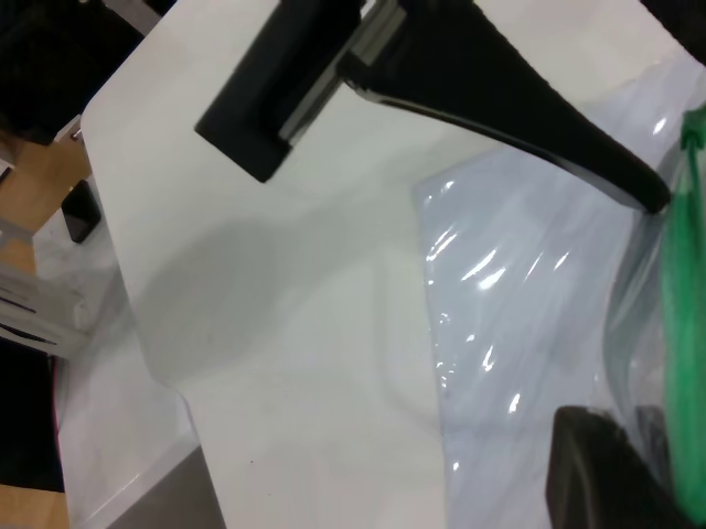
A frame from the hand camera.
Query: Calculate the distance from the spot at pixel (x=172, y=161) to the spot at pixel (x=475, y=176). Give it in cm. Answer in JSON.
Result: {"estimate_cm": 31.0}
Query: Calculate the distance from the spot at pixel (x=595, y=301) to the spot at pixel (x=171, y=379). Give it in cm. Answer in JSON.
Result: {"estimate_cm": 29.7}
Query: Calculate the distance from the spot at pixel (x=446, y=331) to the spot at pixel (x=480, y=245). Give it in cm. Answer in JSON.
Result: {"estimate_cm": 5.1}
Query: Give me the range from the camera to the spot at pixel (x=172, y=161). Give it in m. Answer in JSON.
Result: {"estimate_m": 0.592}
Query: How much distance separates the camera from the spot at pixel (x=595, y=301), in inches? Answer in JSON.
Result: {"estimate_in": 12.4}
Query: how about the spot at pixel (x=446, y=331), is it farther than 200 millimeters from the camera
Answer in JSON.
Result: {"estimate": true}
